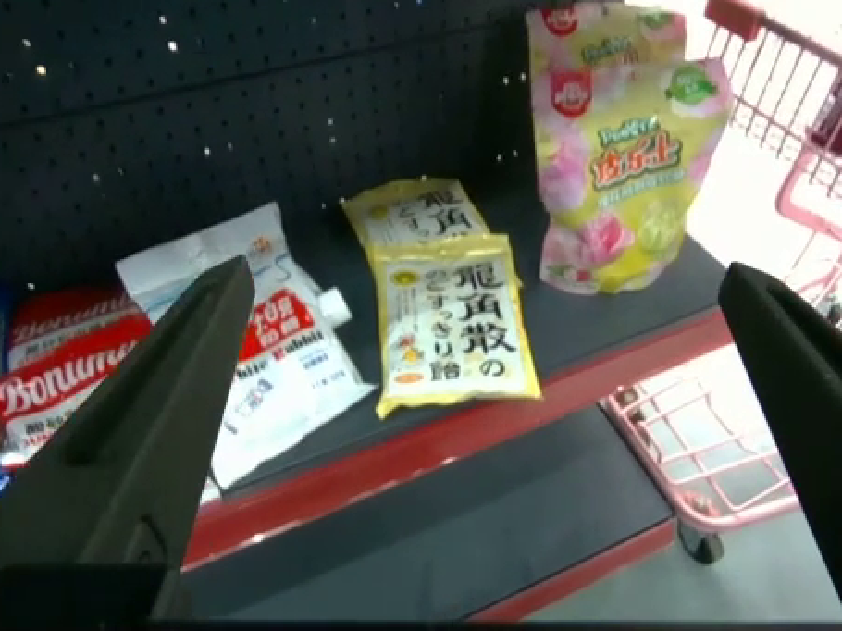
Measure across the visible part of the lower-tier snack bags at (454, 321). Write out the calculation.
Real size ≈ 12.2 cm
Opposite edges: (381, 331), (521, 313)
Size in pixels = √((521 − 381)² + (331 − 313)²) = 141 px
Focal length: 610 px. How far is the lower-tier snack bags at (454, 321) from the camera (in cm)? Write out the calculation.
Depth = focal length × real size / size in pixels = 610 × 12.2 / 141 = 52.8 cm
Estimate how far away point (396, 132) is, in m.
0.637
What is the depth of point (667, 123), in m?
0.500
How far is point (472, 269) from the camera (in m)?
0.573
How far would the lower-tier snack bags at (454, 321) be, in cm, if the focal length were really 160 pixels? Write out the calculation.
Depth = focal length × real size / size in pixels = 160 × 12.2 / 141 = 13.8 cm
